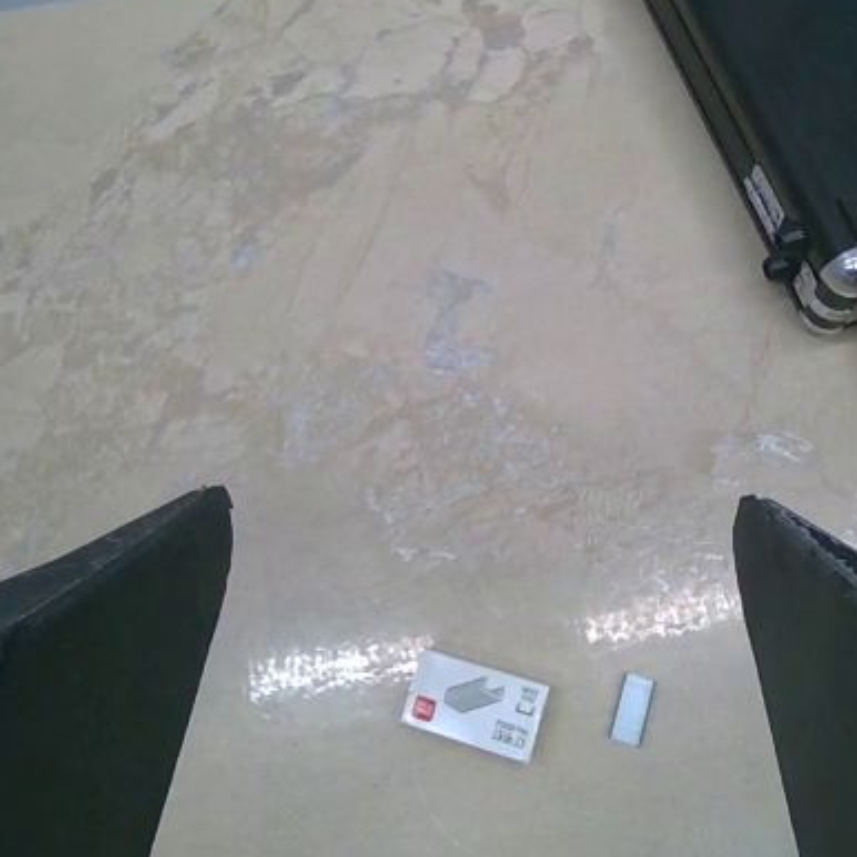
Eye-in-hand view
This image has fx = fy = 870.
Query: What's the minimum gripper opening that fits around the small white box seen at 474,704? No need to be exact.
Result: 3 centimetres
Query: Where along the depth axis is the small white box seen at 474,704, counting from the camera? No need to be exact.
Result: 34 centimetres
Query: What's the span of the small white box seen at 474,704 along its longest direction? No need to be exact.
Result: 5 centimetres
